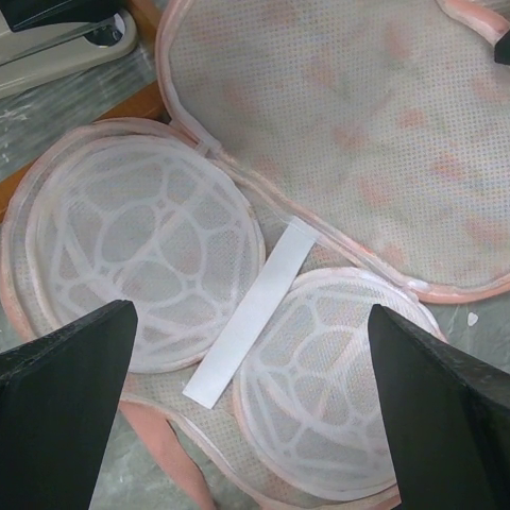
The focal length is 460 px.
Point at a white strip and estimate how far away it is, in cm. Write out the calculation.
Position in the image: (213, 376)
Edges: (196, 401), (308, 226)
Size in the image = √((308 - 196)² + (401 - 226)²) = 208 px
Physical size ≈ 14.2 cm
Distance from the camera = focal length · physical size / size in the image = 460 · 14.2 / 208 = 31.4 cm
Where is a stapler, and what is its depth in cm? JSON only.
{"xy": [10, 45], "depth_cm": 26.4}
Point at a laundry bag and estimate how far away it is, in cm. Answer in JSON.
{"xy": [356, 133], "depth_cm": 32.7}
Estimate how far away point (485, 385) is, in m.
0.08
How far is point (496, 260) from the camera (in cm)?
32.4
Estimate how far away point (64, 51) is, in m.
0.29
